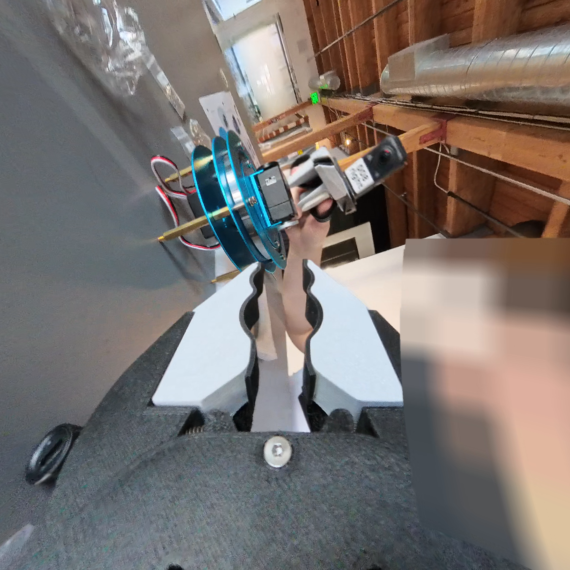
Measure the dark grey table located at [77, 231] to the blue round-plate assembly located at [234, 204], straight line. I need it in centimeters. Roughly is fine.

It comes to 9 centimeters.

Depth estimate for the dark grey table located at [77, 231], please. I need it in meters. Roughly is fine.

It's about 0.12 meters away.

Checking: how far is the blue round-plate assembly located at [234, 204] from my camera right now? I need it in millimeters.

Around 164 millimeters.

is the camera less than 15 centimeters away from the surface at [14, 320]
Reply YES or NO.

YES

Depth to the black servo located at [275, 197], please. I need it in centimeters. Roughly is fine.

About 19 centimeters.

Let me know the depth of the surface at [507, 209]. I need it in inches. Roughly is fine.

The surface at [507, 209] sits about 110 inches away.

